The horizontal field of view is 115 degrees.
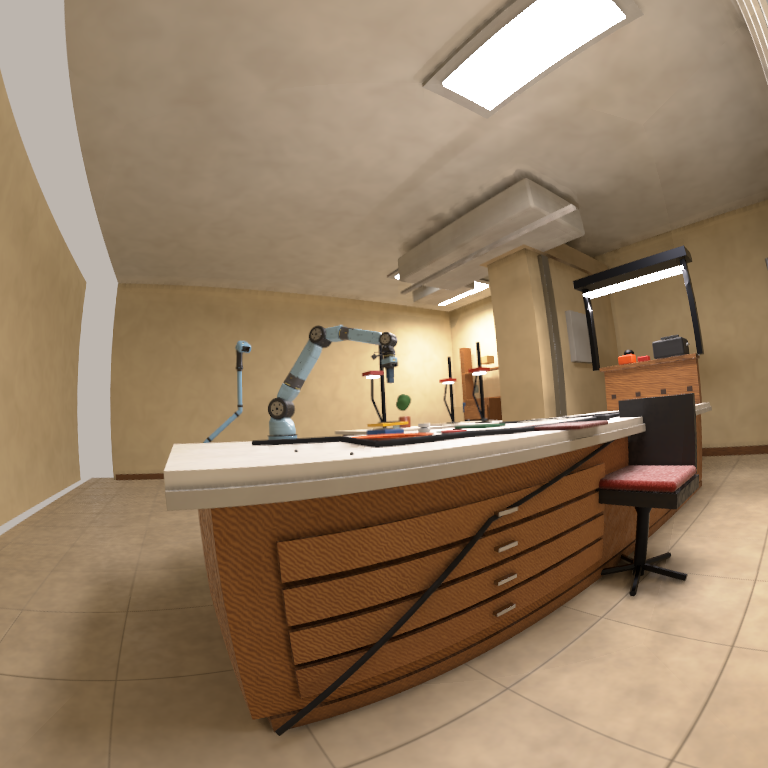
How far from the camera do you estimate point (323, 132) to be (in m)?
2.94

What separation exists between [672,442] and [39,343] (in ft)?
19.84

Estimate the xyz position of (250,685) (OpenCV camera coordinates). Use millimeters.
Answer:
(-357, 806, 760)

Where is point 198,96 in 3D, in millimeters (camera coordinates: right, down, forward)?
(-1487, -2304, 2214)

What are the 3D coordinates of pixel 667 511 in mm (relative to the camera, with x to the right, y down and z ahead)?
(2097, 943, 2188)

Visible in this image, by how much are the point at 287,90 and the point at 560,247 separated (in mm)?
4122

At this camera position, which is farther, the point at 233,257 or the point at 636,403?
the point at 233,257

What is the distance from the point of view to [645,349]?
5096 millimetres

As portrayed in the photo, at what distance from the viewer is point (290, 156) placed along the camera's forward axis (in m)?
3.25

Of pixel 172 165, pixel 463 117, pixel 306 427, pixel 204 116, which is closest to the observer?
pixel 204 116

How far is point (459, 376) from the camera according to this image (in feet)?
29.75

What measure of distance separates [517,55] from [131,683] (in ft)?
13.11

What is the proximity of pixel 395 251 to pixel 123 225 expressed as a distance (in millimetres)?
4014

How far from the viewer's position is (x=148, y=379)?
228.73 inches

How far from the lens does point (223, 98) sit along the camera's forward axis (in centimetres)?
230.7

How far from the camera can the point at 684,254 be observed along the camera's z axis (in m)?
2.71

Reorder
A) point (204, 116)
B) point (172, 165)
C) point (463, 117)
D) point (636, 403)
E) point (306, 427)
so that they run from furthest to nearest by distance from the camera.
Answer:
1. point (306, 427)
2. point (172, 165)
3. point (463, 117)
4. point (204, 116)
5. point (636, 403)

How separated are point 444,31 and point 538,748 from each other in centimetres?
360.1

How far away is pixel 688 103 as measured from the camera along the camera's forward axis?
201.3 centimetres

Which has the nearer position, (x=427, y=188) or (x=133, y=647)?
(x=133, y=647)

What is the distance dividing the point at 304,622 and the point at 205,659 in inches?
26.93

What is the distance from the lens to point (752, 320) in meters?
3.50
